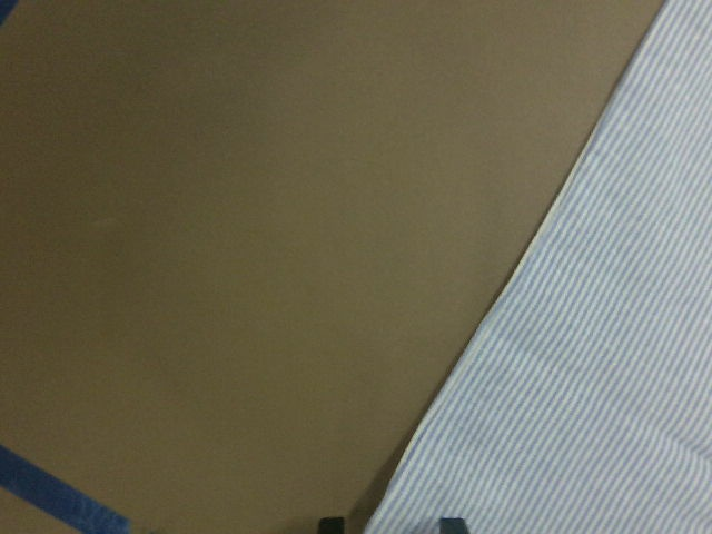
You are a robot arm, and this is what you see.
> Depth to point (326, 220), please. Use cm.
16.8
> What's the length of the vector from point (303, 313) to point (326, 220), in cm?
3.1
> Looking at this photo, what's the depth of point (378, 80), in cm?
17.2
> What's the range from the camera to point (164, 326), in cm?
16.2
